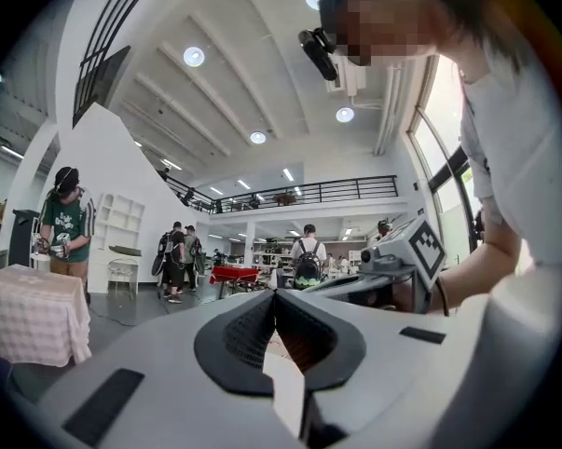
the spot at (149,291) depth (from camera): 2.22m.
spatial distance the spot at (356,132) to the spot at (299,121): 2.17m.
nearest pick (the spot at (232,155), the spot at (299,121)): The spot at (299,121).
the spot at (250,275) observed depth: 2.97m.
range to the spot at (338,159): 4.58m.
